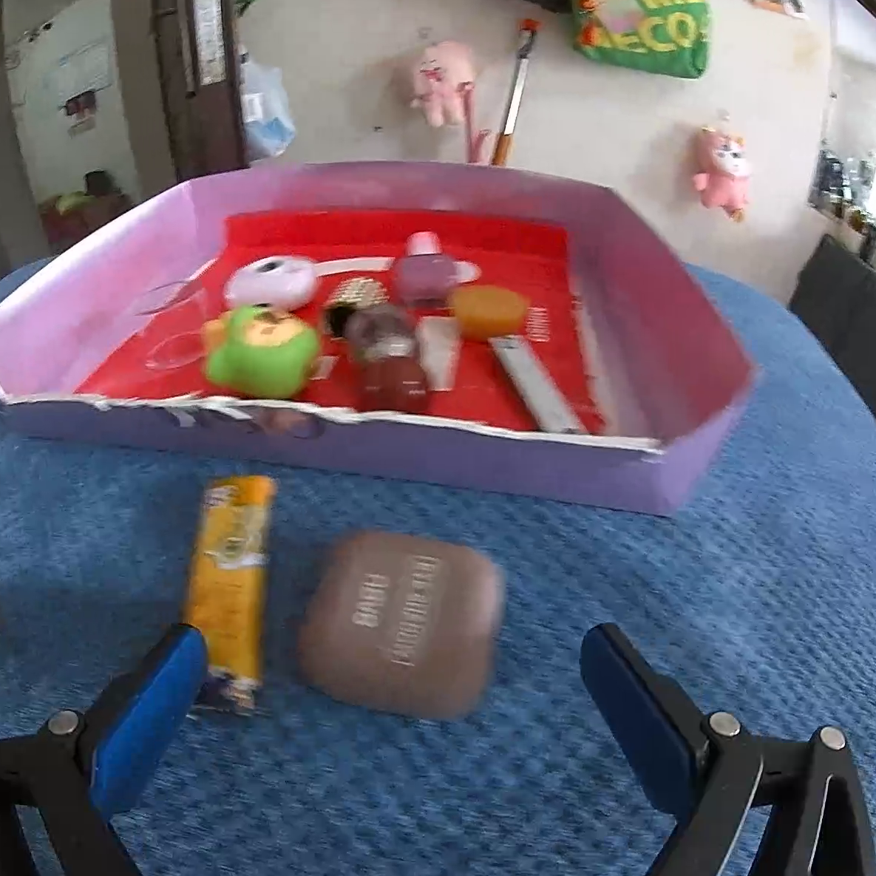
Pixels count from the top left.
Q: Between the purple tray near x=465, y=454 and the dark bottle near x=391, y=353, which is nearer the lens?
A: The purple tray.
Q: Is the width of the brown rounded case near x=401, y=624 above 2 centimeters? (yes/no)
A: Yes.
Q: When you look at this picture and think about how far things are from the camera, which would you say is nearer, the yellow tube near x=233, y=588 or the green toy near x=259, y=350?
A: The yellow tube.
